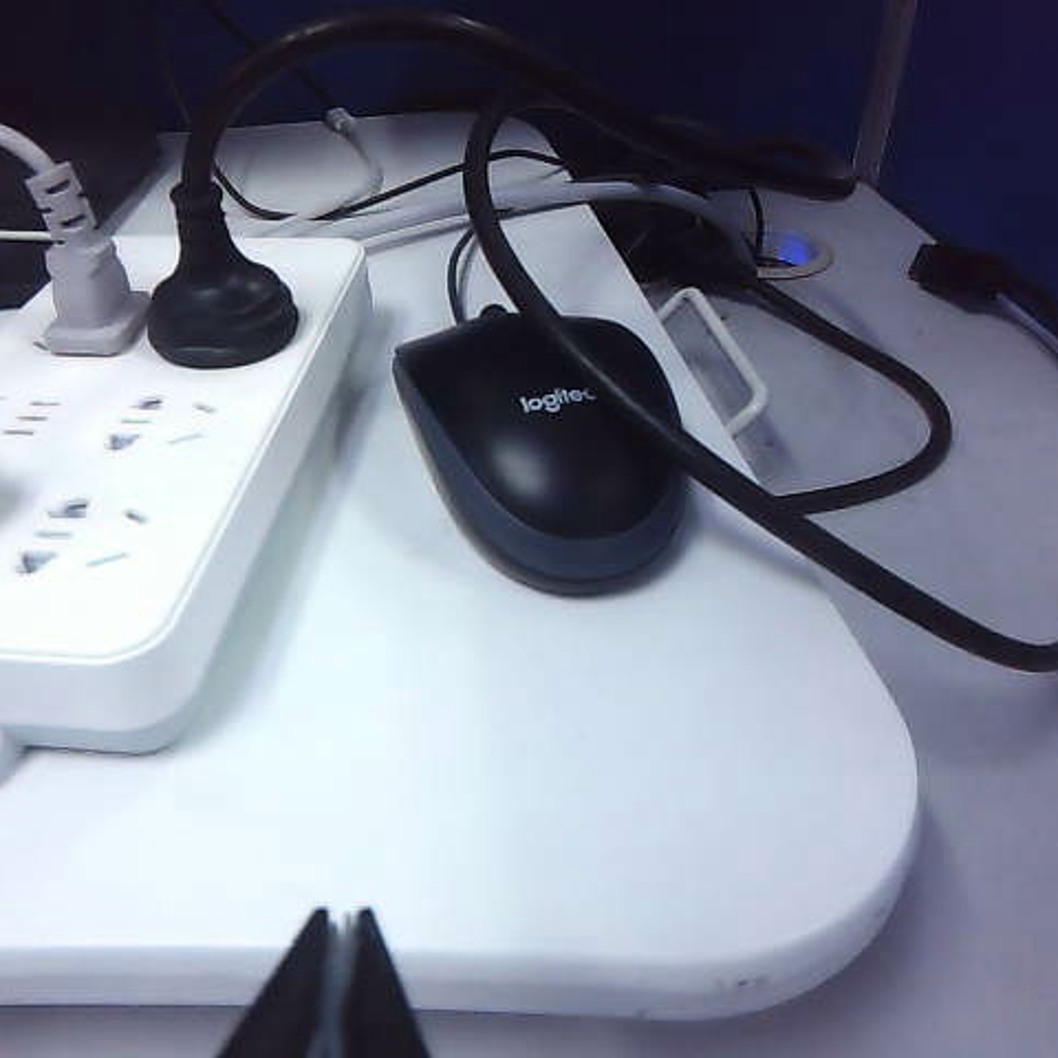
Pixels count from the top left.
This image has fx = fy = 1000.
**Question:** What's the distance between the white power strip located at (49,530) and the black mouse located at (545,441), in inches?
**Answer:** 4.0 inches

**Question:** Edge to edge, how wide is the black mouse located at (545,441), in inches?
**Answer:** 1.6 inches

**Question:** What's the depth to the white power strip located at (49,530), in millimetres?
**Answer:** 195 millimetres

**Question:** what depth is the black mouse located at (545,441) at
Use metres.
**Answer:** 0.213 metres

